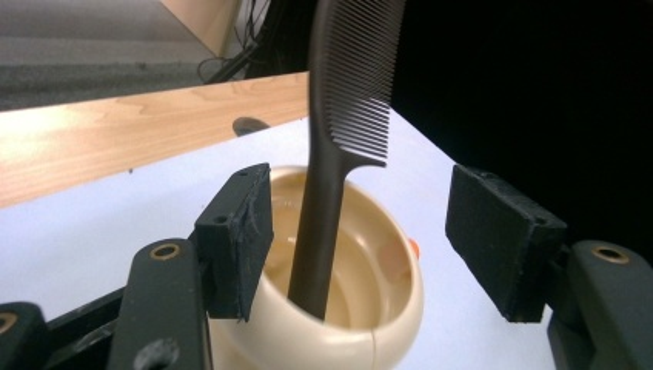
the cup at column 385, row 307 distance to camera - 0.165 metres.
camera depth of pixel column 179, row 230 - 0.227 metres.
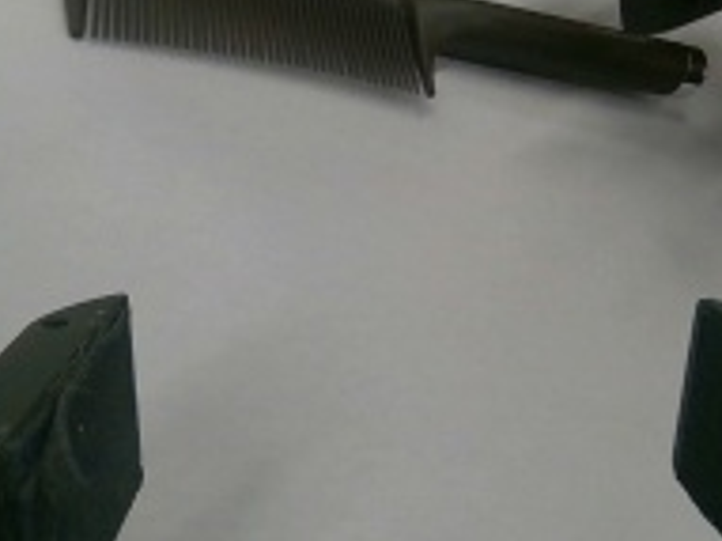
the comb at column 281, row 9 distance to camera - 0.248 metres.
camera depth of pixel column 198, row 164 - 0.207 metres.
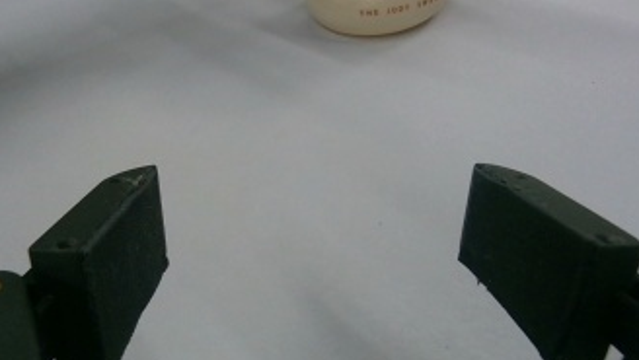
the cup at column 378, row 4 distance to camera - 0.280 metres.
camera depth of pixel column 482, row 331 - 0.151 metres.
